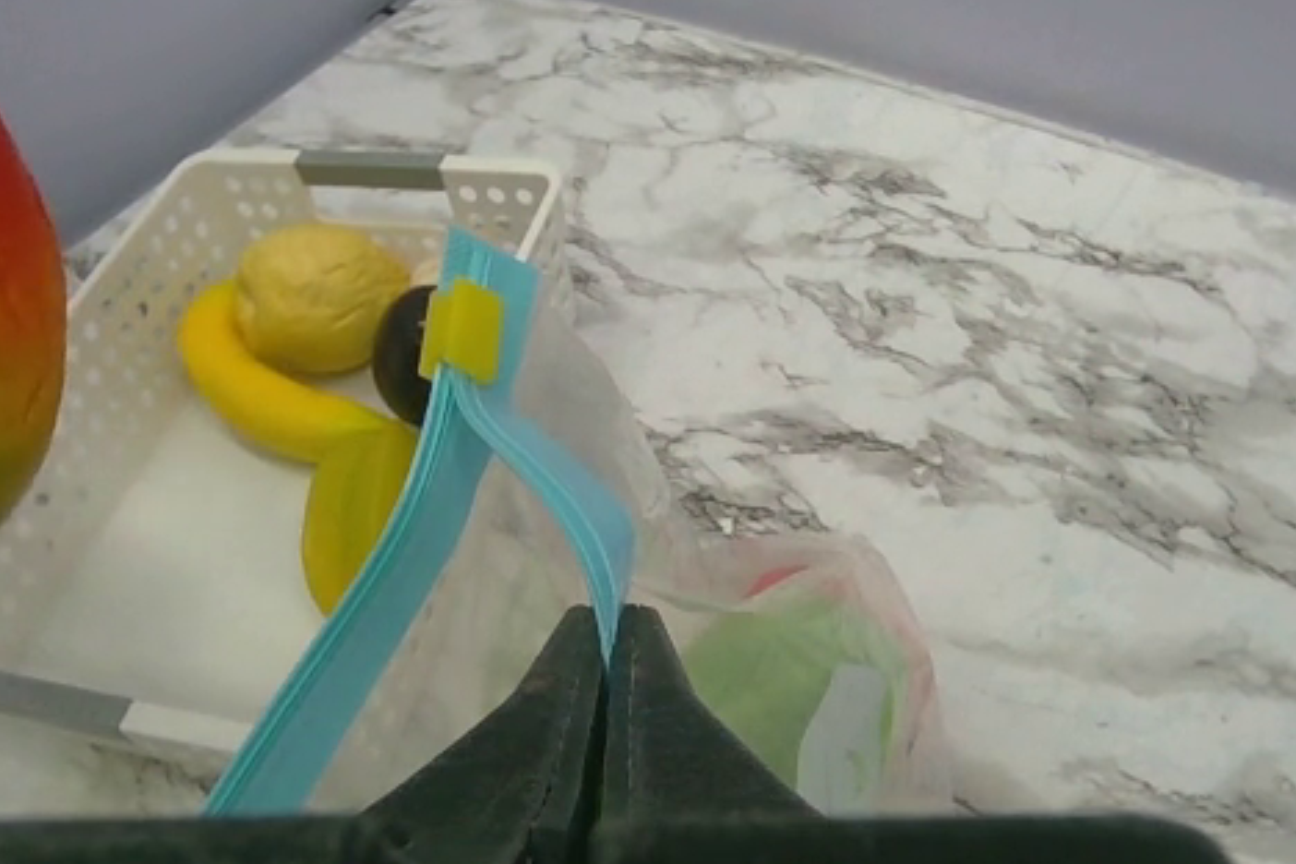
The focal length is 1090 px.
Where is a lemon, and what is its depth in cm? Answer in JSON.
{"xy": [317, 283], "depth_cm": 50.5}
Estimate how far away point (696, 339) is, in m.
0.534
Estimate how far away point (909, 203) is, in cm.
57.2
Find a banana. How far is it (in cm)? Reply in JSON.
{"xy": [286, 416], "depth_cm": 49.8}
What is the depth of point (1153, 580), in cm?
42.1
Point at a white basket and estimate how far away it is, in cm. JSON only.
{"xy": [139, 610], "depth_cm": 48.3}
